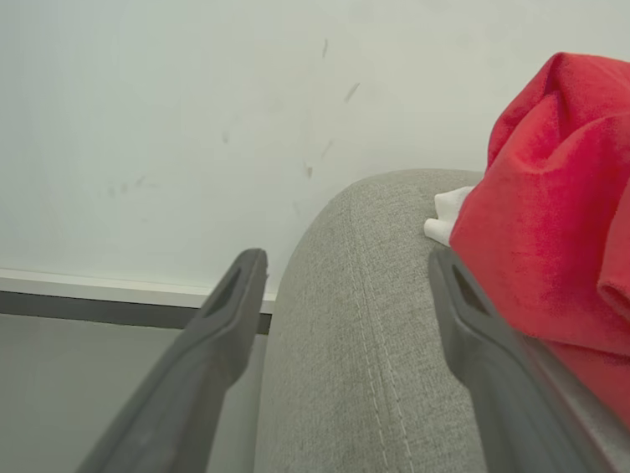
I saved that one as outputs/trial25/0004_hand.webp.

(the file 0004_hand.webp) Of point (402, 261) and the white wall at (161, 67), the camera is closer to point (402, 261).
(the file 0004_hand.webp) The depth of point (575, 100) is 0.154 m.
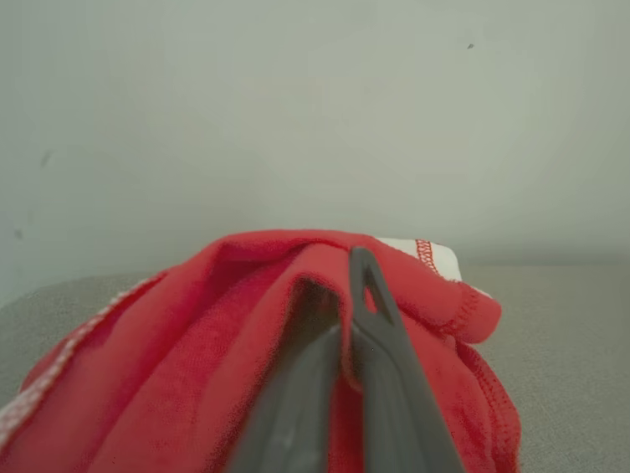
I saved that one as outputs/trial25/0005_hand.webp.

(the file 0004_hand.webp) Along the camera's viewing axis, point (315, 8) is 0.367 m out.
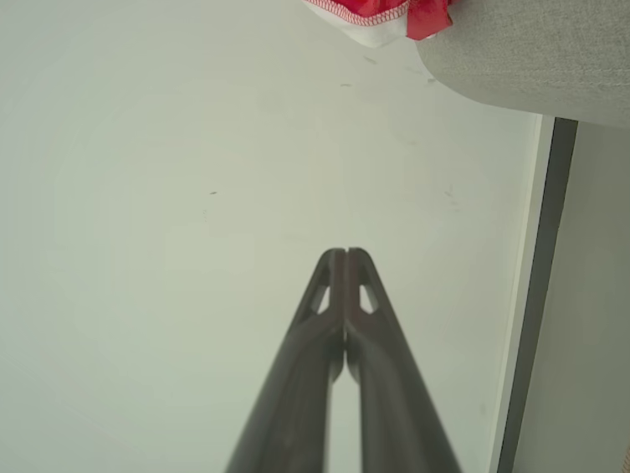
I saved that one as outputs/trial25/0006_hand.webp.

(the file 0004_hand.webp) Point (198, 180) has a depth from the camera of 0.450 m.
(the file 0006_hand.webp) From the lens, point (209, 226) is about 0.680 m away.
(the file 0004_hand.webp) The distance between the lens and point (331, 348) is 0.181 m.
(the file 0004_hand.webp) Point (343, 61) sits 0.388 m from the camera.
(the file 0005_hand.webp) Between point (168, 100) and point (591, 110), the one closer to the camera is point (168, 100).
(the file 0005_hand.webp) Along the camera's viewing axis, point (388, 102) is 0.390 m out.
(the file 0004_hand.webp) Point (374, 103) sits 0.407 m from the camera.
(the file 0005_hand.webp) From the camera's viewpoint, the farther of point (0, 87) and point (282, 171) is point (282, 171).
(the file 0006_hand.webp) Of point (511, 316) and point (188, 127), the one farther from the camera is point (511, 316).
